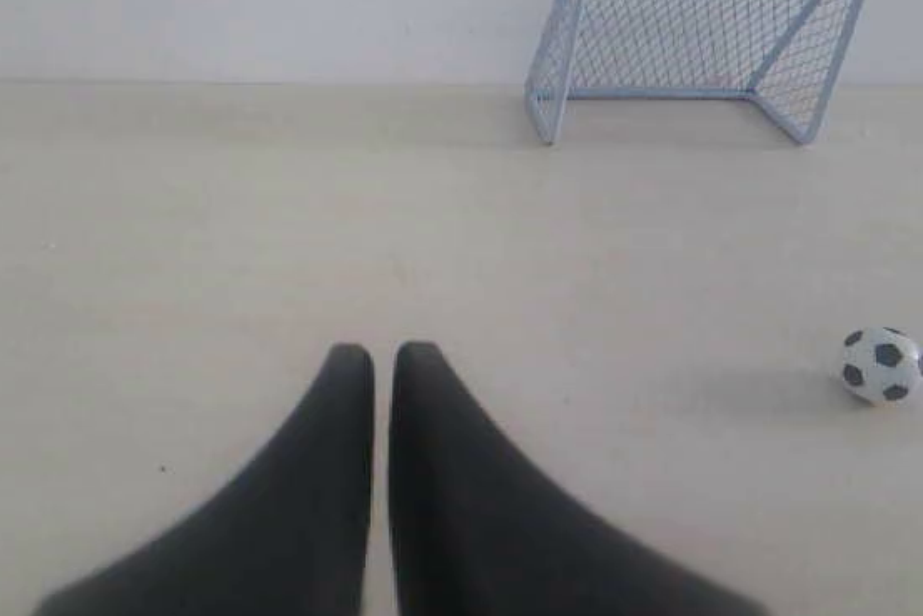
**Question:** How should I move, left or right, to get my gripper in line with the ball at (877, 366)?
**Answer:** right

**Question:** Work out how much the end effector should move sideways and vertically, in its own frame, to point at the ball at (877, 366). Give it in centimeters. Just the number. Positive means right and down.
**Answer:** 21.7, 11.7

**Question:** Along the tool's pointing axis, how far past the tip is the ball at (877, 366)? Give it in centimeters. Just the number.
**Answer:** 22.3

